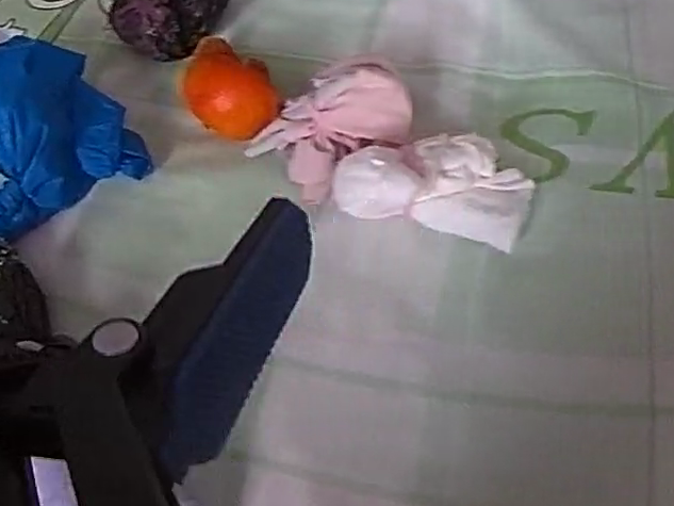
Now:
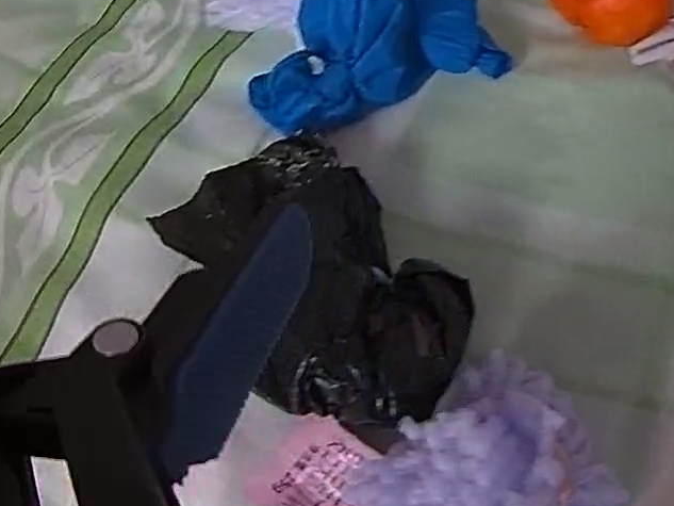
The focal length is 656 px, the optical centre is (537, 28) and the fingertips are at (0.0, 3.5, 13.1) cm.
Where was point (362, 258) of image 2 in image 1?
[22, 333]
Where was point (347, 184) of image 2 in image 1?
[15, 278]
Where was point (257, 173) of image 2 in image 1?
out of view
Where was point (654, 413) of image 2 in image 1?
[244, 464]
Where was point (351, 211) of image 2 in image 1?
[17, 299]
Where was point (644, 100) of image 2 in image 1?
[259, 188]
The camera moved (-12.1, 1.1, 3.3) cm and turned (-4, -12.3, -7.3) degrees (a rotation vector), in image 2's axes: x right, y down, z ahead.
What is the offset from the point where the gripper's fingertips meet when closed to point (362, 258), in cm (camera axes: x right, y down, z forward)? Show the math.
Match in image 1: (22, 333)
Lens distortion: too large to triangulate
Depth by eye ≈ 19.8 cm
Right of the camera ≈ -5.7 cm
Down from the camera ≈ 7.4 cm
From the fingertips = (right, down, depth) − fingertips = (-5.7, 7.4, 19.8) − (0.0, 3.5, 13.1) = (-5.7, 3.9, 6.7) cm
Between the fingers? no
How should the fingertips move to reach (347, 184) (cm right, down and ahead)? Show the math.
Match in image 1: (15, 278)
Lens distortion: too large to triangulate
Depth by eye ≈ 21.5 cm
Right of the camera ≈ -6.6 cm
Down from the camera ≈ 5.4 cm
From the fingertips = (right, down, depth) − fingertips = (-6.6, 5.4, 21.5) − (0.0, 3.5, 13.1) = (-6.6, 1.9, 8.4) cm
Between the fingers? no
